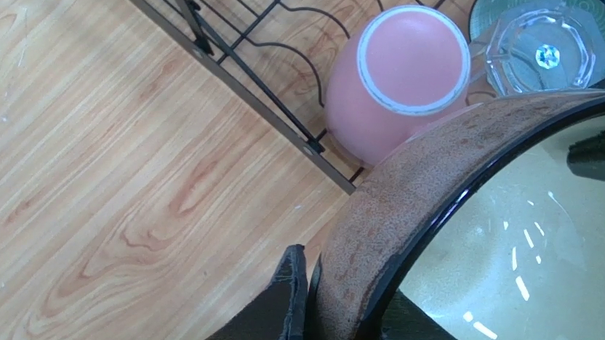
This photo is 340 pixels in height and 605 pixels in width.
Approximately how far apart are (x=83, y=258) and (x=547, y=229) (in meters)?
0.322

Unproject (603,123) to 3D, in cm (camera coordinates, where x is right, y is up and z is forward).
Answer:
(7.7, 1.2, 11.4)

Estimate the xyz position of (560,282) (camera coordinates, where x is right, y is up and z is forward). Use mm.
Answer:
(89, -38, 153)

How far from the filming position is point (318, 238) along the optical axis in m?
0.352

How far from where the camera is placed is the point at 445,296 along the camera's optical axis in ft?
0.513

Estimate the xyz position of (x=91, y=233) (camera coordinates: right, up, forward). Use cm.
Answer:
(-15.5, -4.8, 35.9)

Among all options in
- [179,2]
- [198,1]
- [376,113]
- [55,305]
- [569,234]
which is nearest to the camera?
[569,234]

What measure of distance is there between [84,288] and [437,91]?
286 mm

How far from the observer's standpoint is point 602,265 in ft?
0.484

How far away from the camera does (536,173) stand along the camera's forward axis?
148 millimetres

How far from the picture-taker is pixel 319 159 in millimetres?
356

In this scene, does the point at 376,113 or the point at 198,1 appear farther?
the point at 198,1

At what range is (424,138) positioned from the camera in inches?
4.47

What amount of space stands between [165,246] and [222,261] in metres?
0.044

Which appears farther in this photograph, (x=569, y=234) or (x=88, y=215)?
(x=88, y=215)

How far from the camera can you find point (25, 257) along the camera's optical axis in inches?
14.14

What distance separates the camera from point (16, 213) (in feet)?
1.194

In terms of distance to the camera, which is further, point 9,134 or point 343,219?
point 9,134

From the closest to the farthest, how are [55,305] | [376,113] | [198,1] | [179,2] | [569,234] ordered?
[569,234] → [376,113] → [179,2] → [55,305] → [198,1]

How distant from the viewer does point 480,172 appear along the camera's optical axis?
0.086 metres

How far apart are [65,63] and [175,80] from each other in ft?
0.275

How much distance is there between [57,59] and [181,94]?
0.322 feet

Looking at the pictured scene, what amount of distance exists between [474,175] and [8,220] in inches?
14.73
